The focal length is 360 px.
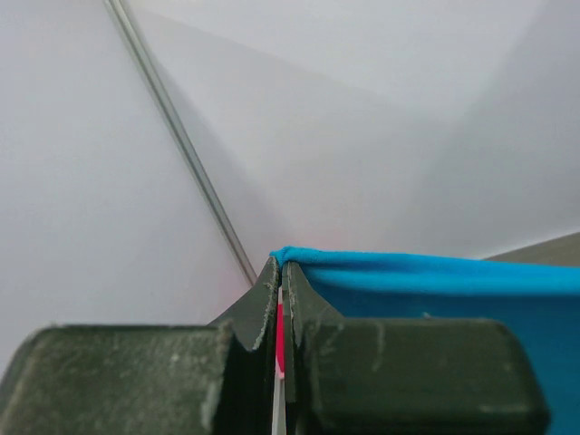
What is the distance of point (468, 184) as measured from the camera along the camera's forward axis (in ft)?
3.027

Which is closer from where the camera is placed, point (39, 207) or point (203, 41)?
point (39, 207)

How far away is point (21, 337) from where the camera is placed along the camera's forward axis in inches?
15.35

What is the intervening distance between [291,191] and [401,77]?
383 millimetres

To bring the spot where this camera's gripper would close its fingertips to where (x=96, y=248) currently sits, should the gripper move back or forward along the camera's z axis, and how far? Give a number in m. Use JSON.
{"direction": "forward", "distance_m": 0.386}

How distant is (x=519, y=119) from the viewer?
0.850 metres

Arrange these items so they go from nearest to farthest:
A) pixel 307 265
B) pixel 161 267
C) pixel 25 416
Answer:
1. pixel 25 416
2. pixel 307 265
3. pixel 161 267

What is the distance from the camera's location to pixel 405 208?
0.957m

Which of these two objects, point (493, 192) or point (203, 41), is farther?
point (493, 192)

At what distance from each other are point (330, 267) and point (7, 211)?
45.7 cm

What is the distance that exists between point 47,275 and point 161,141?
0.463 m

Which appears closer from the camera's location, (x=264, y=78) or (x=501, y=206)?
(x=264, y=78)

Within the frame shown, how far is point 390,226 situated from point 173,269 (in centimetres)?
58.3

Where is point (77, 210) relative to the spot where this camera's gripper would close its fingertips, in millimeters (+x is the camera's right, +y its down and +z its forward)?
(-313, -31, 375)

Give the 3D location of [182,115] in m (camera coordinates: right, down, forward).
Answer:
(-0.269, -0.258, 0.881)

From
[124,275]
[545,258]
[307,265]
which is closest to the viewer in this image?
[307,265]

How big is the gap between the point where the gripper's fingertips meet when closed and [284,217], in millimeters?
833

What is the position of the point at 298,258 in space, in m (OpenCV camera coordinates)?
(0.003, 0.015, 0.140)

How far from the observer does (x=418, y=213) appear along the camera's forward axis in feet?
3.157

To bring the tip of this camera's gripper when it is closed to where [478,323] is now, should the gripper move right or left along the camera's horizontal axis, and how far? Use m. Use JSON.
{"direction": "right", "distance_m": 0.022}

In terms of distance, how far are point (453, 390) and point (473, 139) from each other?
0.973 metres

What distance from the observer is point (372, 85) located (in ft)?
2.732

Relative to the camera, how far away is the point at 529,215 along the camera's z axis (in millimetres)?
951

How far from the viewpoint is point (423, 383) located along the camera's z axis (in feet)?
0.101

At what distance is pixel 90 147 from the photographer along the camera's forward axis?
593 mm

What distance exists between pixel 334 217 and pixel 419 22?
0.501 metres

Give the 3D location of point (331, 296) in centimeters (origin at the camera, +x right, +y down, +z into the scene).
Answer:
(1.6, 3.1, 14.5)
